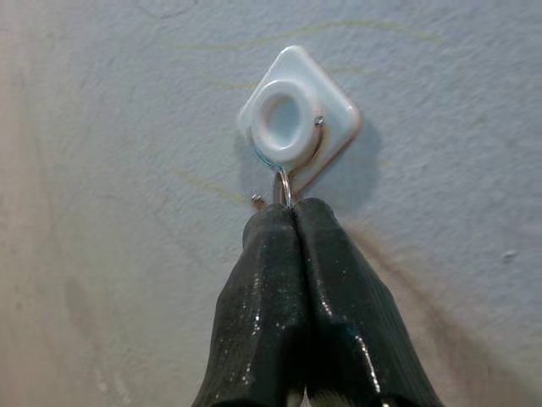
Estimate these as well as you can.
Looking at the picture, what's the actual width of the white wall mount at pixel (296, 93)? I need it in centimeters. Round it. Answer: 4
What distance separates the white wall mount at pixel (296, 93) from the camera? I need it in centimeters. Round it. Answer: 13
